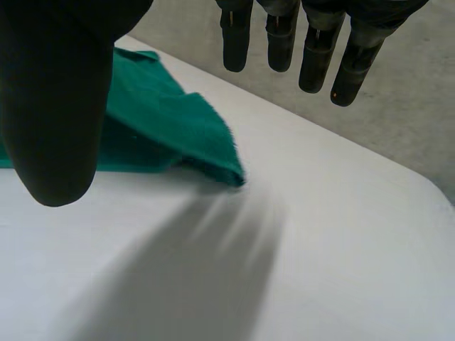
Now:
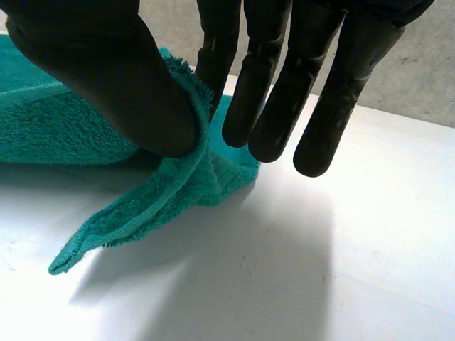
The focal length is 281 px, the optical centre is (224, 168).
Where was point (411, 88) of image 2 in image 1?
[364, 119]
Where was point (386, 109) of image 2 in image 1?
[341, 133]
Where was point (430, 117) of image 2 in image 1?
[376, 147]
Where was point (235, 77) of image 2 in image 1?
[215, 77]
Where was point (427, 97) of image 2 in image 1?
[376, 130]
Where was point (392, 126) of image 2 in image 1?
[339, 151]
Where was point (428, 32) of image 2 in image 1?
[385, 75]
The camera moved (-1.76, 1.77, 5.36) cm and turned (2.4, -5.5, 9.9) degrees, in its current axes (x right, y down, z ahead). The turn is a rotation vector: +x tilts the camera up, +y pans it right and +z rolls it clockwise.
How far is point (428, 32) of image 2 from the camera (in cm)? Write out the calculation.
In image 1: (385, 75)
Lens distortion: small
Corrected for the turn = (385, 75) rotated by (-2.4, 5.5, -9.9) degrees = (401, 53)
Shift in x = 401 - 428 = -27 px
Pixels from centre = 401 - 224 = 177 px
Depth = (focal length × move right - pixels from centre × move ahead) / shift = (281 × (-1.76) - 177 × 5.36) / (-27) = (-494.56 - 948.72) / (-27) = -1443.28 / (-27) = 53.5 cm
